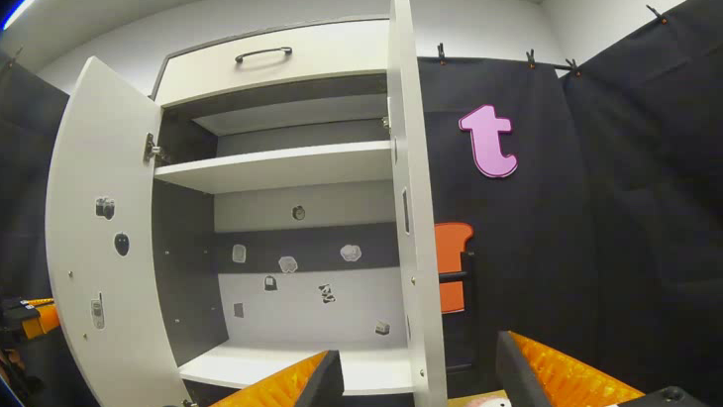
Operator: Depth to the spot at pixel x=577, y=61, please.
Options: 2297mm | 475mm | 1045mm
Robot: 1045mm
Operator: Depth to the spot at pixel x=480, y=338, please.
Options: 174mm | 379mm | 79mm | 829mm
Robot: 829mm
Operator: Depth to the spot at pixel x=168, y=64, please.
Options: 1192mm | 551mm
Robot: 551mm
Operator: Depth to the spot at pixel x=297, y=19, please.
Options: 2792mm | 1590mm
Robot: 1590mm
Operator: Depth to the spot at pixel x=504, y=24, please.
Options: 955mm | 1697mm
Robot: 1697mm
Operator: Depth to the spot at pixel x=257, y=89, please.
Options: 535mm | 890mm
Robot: 535mm
